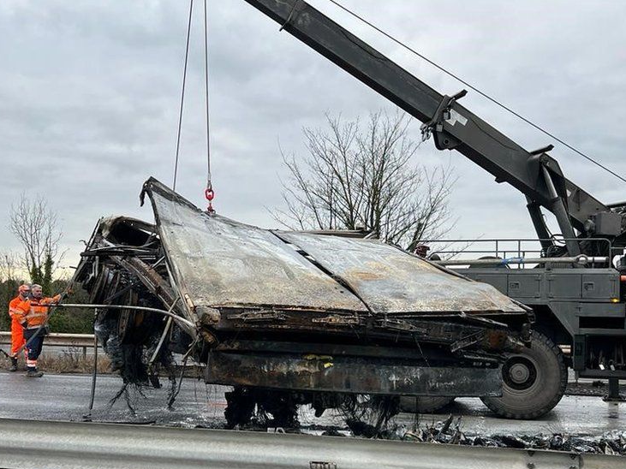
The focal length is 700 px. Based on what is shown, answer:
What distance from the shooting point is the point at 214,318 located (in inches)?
142

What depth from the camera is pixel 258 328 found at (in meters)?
3.71

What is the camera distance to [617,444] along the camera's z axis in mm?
5802

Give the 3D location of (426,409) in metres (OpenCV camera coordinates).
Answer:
(1.32, 2.03, 8.05)

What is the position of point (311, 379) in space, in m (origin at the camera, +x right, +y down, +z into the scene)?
(-0.01, 0.82, 3.91)

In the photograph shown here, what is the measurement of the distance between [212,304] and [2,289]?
2303cm

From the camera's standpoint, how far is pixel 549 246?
10609mm

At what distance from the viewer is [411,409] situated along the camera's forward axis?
718 centimetres

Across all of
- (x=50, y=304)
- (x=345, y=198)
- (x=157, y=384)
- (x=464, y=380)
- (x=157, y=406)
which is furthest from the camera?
(x=345, y=198)

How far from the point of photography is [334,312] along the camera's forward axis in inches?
152

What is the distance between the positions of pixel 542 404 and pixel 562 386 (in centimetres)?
33

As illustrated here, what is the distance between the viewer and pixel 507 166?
10668 millimetres

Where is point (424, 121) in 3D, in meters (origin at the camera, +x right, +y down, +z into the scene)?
(1.71, -1.73, 10.78)

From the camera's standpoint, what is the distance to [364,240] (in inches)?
258

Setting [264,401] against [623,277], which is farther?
[623,277]

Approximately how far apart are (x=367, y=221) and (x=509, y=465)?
14996mm

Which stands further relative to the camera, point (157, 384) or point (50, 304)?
point (157, 384)

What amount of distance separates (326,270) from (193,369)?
3.73ft

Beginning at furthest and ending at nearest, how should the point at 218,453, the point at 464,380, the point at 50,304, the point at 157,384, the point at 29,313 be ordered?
1. the point at 29,313
2. the point at 157,384
3. the point at 50,304
4. the point at 464,380
5. the point at 218,453

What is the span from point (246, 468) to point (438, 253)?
9015mm

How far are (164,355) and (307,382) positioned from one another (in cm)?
173

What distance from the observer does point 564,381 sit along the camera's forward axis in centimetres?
845

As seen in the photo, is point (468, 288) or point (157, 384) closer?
point (468, 288)
